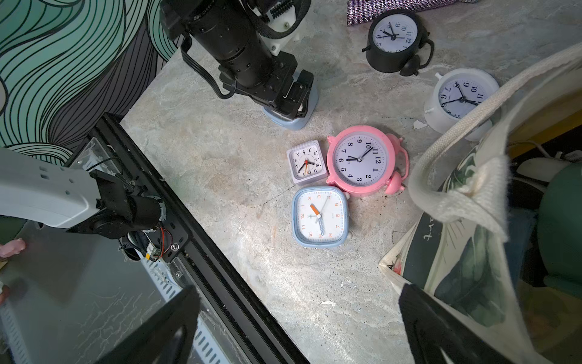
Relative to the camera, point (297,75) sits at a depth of 30.7 centimeters.
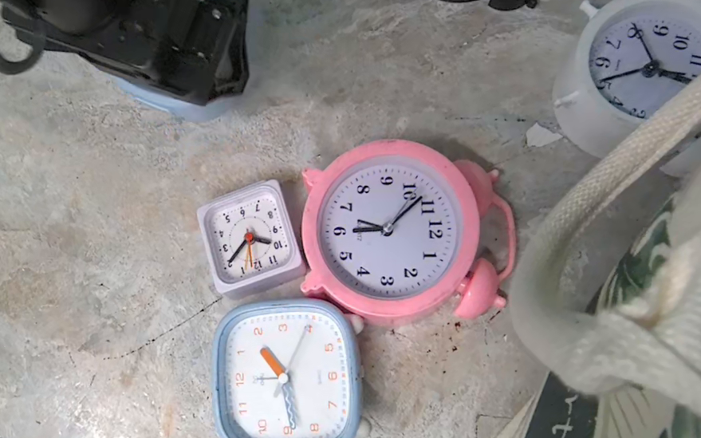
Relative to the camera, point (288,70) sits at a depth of 41.6 centimeters.
